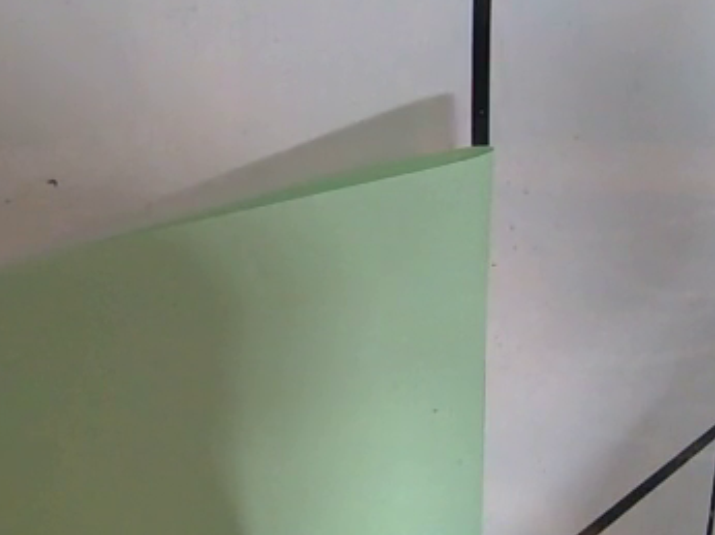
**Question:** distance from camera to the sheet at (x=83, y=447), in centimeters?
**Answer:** About 7.1 centimeters.

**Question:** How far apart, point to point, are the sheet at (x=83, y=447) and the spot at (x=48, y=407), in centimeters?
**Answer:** About 0.6 centimeters.

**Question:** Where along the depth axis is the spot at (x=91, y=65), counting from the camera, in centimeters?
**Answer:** About 6.8 centimeters.

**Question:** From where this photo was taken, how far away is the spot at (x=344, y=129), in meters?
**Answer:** About 0.091 meters.

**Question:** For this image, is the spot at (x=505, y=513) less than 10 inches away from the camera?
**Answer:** Yes.

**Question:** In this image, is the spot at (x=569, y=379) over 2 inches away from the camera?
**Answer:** Yes.

